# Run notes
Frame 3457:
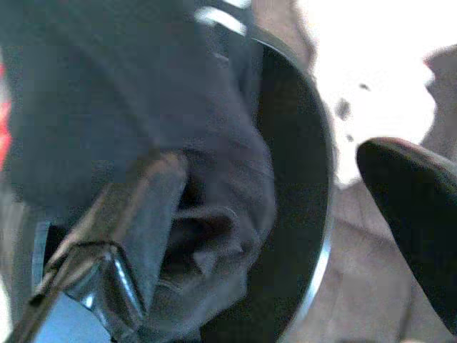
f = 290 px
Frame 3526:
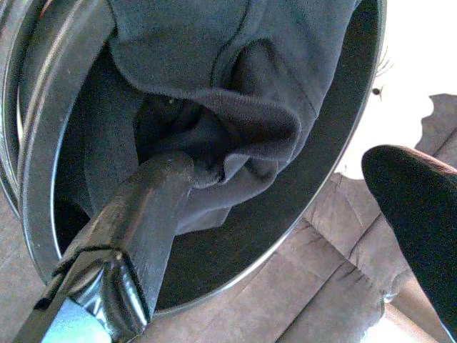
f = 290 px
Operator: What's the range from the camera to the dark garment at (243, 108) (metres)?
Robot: 0.101 m
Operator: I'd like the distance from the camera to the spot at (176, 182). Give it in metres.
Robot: 0.083 m
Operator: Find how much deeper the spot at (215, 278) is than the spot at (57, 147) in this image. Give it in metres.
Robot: 0.199 m
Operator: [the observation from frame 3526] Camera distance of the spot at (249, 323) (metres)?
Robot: 0.842 m
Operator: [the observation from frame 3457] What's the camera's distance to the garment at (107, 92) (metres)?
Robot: 0.092 m
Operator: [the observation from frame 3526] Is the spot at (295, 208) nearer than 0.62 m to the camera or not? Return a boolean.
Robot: true
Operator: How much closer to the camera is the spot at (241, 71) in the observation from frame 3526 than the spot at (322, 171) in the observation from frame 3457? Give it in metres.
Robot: 0.190 m
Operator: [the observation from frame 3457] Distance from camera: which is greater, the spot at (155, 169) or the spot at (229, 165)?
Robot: the spot at (229, 165)
